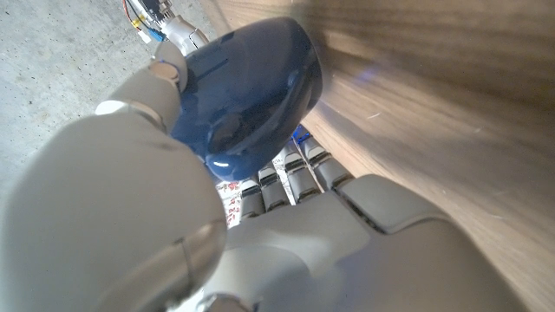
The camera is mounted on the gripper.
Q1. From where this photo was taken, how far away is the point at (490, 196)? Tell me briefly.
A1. The point at (490, 196) appears at a camera distance of 8.7 cm.

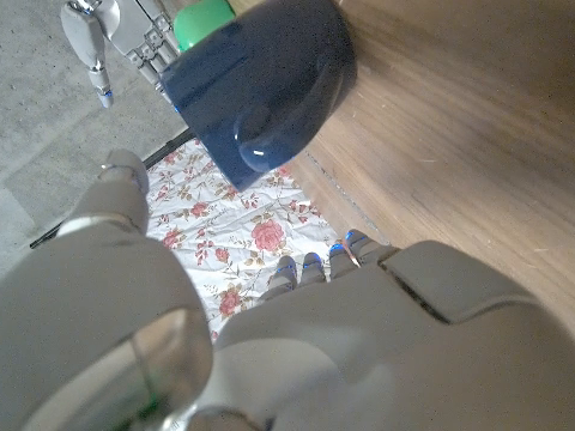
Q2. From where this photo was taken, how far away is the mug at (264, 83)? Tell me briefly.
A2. The mug at (264, 83) appears at a camera distance of 13.4 cm.

